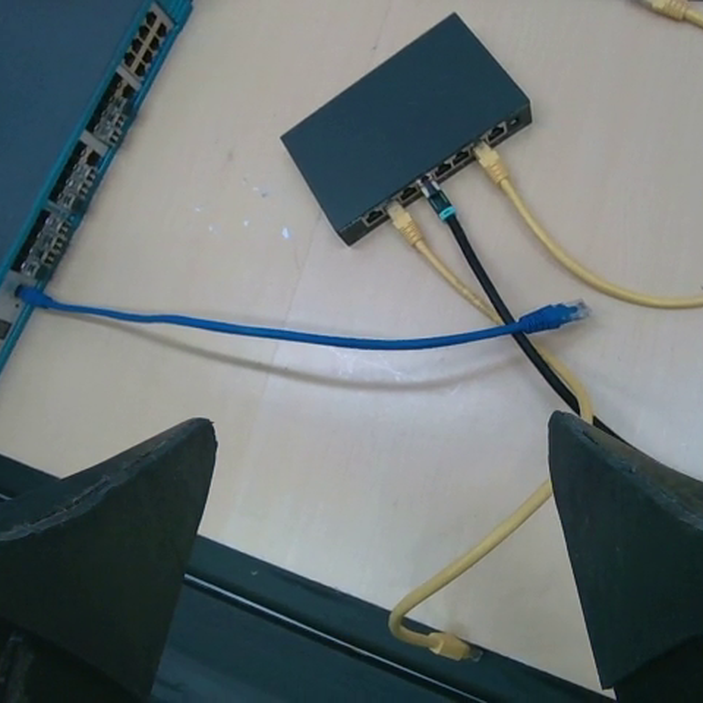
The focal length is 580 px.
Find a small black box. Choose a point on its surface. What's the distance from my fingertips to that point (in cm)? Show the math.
Where the fingertips would meet: pixel (379, 430), depth: about 14.9 cm
Small black box: pixel (407, 123), depth: about 40.1 cm
Ahead = object depth - fingertip depth = 40.1 - 14.9 = 25.2 cm
Right of the fingertips: about 1.1 cm
Down from the fingertips: about -18.0 cm
Distance = sqrt(ahead^2 + right^2 + down^2) = sqrt(25.2^2 + 1.1^2 + (-18.0)^2) = 31.0 cm
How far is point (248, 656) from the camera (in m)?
0.37
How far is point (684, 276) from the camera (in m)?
0.35
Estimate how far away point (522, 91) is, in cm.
38.7
